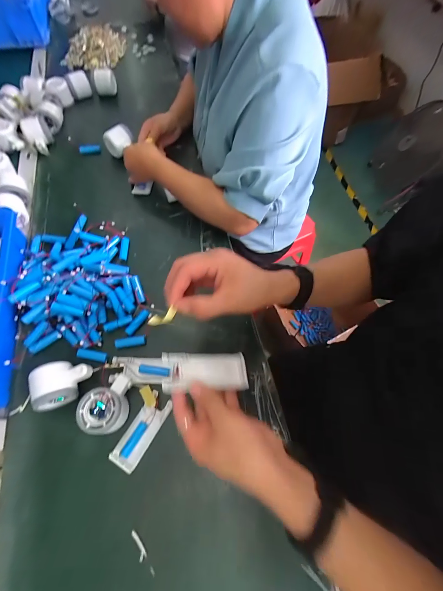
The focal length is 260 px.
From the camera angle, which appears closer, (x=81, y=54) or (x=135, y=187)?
(x=135, y=187)

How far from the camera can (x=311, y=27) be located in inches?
16.67

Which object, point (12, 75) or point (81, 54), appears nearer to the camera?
point (81, 54)

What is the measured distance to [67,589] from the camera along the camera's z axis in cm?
31.6

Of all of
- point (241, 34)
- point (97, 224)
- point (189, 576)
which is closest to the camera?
point (189, 576)

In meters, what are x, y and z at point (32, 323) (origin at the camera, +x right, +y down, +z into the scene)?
(-0.323, 0.049, 0.454)

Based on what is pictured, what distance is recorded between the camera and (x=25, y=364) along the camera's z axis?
42.5 cm

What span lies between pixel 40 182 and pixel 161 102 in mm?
533

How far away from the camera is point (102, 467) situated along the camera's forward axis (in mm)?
395

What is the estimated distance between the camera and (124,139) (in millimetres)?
640

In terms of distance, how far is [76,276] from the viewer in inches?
17.93

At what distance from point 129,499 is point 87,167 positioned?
2.319 ft

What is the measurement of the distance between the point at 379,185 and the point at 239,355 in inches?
72.43

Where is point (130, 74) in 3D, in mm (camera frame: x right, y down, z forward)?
(-352, -852, 1024)

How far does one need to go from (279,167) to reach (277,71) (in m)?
0.129

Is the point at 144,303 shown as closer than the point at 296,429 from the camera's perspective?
No

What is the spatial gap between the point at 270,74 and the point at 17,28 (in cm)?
110.4

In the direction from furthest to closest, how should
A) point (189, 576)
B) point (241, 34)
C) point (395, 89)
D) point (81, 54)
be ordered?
point (395, 89), point (81, 54), point (241, 34), point (189, 576)

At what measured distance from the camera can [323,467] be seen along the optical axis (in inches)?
12.38

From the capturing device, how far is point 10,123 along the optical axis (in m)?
0.670

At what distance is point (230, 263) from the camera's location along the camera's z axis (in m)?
0.293

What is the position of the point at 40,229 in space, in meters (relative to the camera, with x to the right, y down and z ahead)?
(-0.391, -0.143, 0.574)

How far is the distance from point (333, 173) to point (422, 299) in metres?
1.876
